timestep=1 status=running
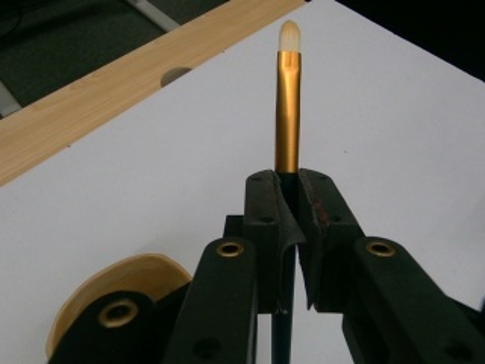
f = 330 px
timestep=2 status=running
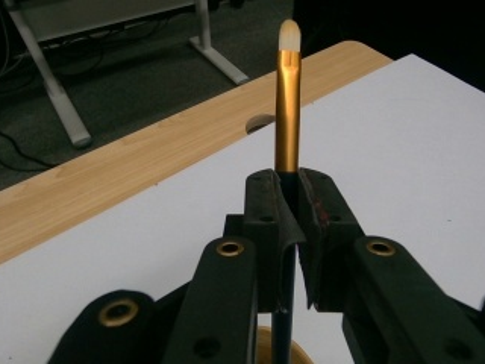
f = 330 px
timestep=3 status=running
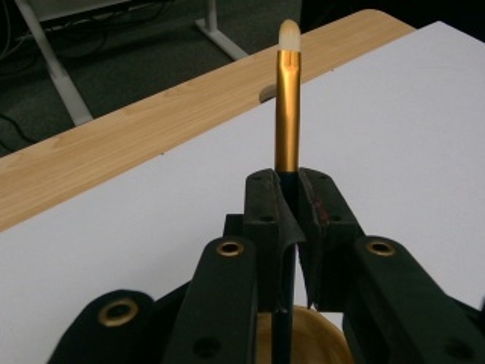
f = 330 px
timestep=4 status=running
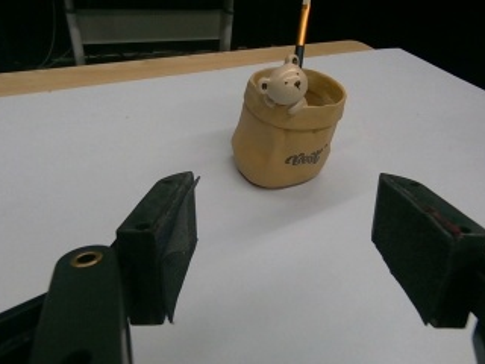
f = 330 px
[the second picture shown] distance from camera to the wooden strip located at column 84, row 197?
33 cm
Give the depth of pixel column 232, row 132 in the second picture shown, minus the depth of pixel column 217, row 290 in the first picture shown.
32 cm
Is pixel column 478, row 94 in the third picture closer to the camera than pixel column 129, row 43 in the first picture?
yes
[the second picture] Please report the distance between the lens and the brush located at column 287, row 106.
12 cm
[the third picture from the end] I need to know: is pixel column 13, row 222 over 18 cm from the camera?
yes
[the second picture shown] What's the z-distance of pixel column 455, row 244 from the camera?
27 cm
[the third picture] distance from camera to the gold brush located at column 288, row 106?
12 cm
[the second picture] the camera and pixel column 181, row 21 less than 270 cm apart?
yes
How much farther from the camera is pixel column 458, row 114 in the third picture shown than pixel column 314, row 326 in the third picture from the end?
8 cm
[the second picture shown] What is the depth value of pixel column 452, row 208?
29 cm
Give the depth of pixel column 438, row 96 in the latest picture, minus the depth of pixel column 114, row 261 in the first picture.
21 cm
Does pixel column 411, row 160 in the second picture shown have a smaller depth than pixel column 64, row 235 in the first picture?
no
